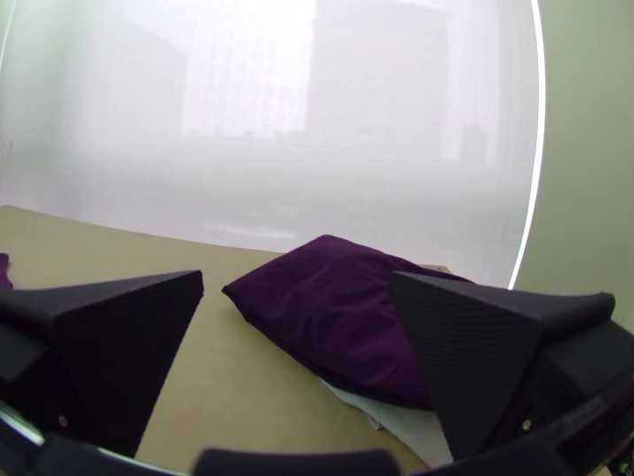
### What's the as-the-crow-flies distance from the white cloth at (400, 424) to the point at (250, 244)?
Roughly 55.8 centimetres.

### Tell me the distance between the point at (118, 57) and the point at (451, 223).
Just about 94.3 centimetres.

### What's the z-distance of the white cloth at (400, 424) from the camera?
I'd estimate 19.5 centimetres.

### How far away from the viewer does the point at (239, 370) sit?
Depth: 26.3 centimetres.

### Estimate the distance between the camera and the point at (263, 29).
It's roughly 54.3 centimetres from the lens.

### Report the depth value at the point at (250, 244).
69.2 centimetres, roughly.

